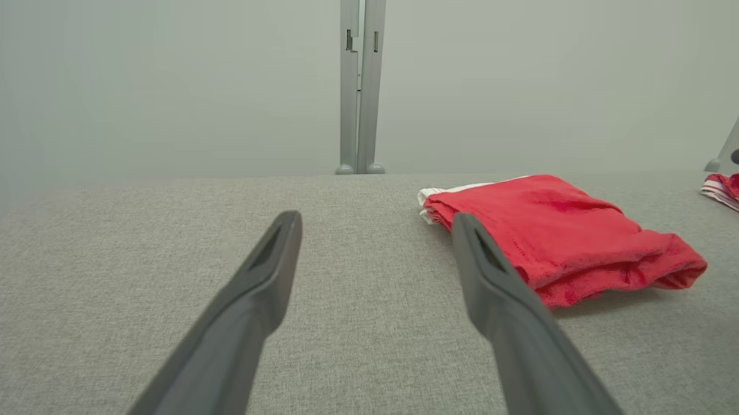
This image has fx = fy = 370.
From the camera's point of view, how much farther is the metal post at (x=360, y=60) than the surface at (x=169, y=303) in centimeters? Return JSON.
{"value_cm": 43.0}

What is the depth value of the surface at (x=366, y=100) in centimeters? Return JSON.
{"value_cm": 72.2}

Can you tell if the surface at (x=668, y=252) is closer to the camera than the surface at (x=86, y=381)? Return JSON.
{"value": false}

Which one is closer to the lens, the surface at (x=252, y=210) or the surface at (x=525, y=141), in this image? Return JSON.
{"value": "surface at (x=252, y=210)"}

